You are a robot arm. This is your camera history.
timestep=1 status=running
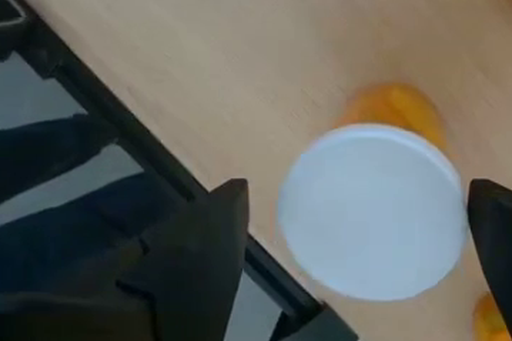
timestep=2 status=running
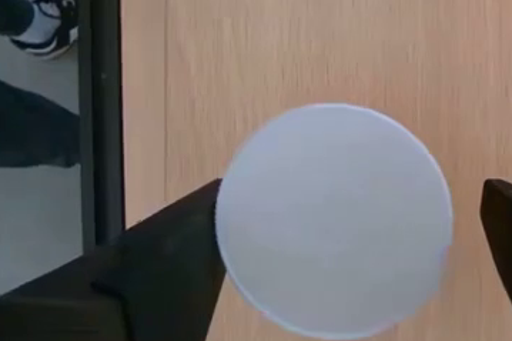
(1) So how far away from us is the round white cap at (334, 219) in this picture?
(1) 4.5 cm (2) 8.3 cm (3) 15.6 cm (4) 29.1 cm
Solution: (2)
